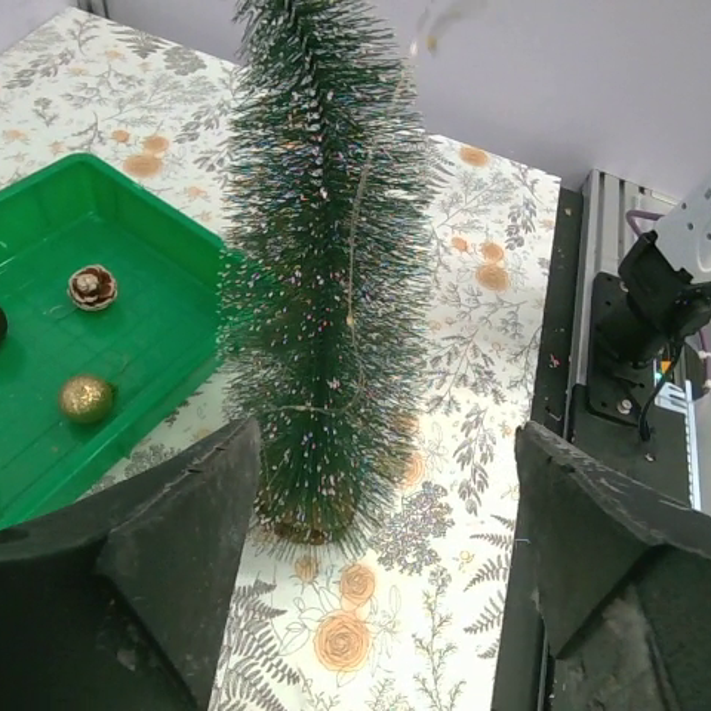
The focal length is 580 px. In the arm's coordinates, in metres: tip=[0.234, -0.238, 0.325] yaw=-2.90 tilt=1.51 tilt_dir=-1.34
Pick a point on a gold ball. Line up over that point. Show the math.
Gold ball: at (88, 396)
Spot straight below the gripper: (299, 654)
Gap right in the image ≈ -0.177 m
Gap up in the image ≈ 0.160 m
Image right, in the arm's axes = (cos(yaw), sin(yaw)) = (cos(-2.90), sin(-2.90)) = (-0.971, -0.239)
Image up, in the arm's axes = (-sin(yaw), cos(yaw)) = (0.239, -0.971)
Move = gap right * image right + gap up * image up = -0.177 * (-0.971, -0.239) + 0.160 * (0.239, -0.971) = (0.210, -0.113) m
Target = tip + move = (0.234, -0.238) + (0.210, -0.113) = (0.444, -0.351) m
Length of the move = sqrt(0.210^2 + (-0.113)^2) = 0.238 m
Lined up before moving (within 0.02 m)? 0.238 >= 0.02, so no
